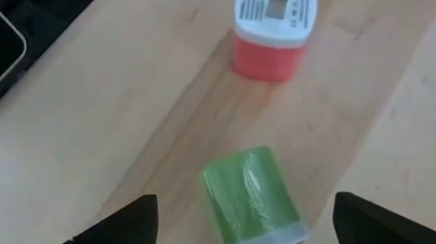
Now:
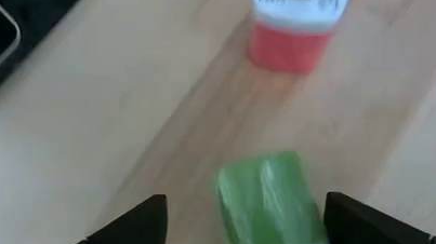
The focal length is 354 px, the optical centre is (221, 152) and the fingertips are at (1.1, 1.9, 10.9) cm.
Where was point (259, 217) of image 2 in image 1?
[243, 205]
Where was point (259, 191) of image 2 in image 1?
[242, 184]
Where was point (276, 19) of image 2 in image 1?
[255, 36]
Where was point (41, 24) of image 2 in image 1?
[45, 36]
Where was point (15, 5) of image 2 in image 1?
[21, 20]
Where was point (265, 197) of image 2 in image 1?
[247, 187]
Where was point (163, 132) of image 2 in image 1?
[157, 133]
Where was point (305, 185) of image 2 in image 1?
[280, 175]
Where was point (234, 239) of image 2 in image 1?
[224, 226]
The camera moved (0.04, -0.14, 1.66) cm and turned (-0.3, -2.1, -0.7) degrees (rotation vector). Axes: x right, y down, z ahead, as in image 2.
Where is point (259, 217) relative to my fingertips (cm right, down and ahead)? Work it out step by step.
In image 1: (243, 205)
Lens distortion: small
Corrected for the turn = (243, 205) rotated by (0.3, 2.1, 0.7) degrees = (255, 204)
Disparity in y = 204 - 217 = -13 px
Pixels from centre = 204 - 152 = 52 px
Depth = (focal length × move down - pixels from centre × move ahead) / disparity = (354 × (-0.14) - 52 × 1.66) / (-13) = (-49.56 - 86.32) / (-13) = -135.88 / (-13) = 10.5 cm
Right of the camera = (x - centre x) × depth / focal length = (259 - 221) × 10.5 / 354 = 1.1 cm
Down from the camera = (y - centre y) × depth / focal length = (217 - 152) × 10.5 / 354 = 1.9 cm
Offset = (right, down, depth) - fingertips = (1.1, 1.9, 10.5) - (1.1, 1.9, 10.9) = (0.0, 0.0, -0.4) cm
Between the fingers? yes
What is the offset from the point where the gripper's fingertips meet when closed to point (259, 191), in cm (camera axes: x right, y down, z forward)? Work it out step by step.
In image 1: (242, 184)
Lens distortion: small
Corrected for the turn = (242, 184) rotated by (0.3, 2.1, 0.7) degrees = (255, 183)
Disparity in y = 183 - 191 = -8 px, too small to triangulate
Depth ≈ 9.7 cm
Right of the camera = (x - centre x) × depth / focal length = (259 - 221) × 9.7 / 354 = 1.0 cm
Down from the camera = (y - centre y) × depth / focal length = (191 - 152) × 9.7 / 354 = 1.1 cm
Offset = (right, down, depth) - fingertips = (1.0, 1.1, 9.7) - (1.1, 1.9, 10.9) = (-0.1, -0.8, -1.2) cm
Between the fingers? maybe
